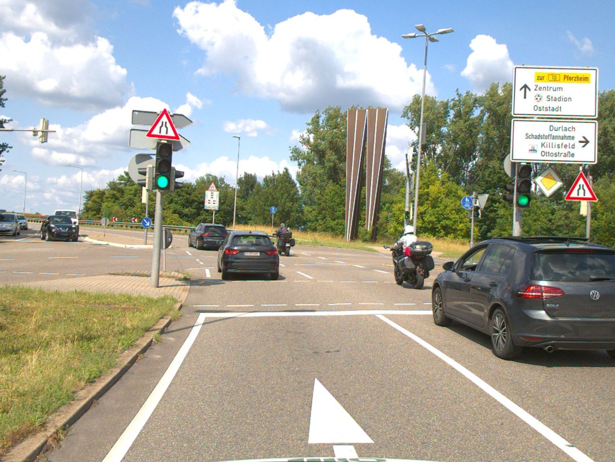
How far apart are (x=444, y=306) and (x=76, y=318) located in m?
5.76

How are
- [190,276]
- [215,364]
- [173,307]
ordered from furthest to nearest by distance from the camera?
1. [190,276]
2. [173,307]
3. [215,364]

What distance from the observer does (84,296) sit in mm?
11789

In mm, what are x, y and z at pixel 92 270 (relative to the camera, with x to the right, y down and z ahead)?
(-6751, 1187, 19401)

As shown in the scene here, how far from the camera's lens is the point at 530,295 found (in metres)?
7.24

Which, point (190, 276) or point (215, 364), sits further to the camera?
point (190, 276)

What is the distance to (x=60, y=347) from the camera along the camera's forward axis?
23.4 feet

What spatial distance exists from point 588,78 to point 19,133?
2677 centimetres

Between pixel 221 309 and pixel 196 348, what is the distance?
3.74m

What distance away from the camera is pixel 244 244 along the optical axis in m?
18.0

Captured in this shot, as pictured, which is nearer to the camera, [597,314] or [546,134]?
[597,314]

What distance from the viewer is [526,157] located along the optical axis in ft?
54.0

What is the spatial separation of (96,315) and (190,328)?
1.45 meters

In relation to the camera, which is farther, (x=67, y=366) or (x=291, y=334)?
(x=291, y=334)

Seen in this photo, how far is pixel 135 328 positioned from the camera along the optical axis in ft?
29.3

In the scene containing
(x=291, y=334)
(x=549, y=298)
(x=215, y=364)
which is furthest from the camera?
(x=291, y=334)

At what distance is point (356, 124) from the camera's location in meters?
58.1

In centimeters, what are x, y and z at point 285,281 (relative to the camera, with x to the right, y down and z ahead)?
(-67, 142, 1827)

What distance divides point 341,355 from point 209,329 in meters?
2.86

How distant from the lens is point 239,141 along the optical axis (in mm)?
53686

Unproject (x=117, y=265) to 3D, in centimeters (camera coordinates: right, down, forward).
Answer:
(-672, 117, 2186)

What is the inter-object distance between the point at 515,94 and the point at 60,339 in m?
13.5

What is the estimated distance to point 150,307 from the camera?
10.8 meters
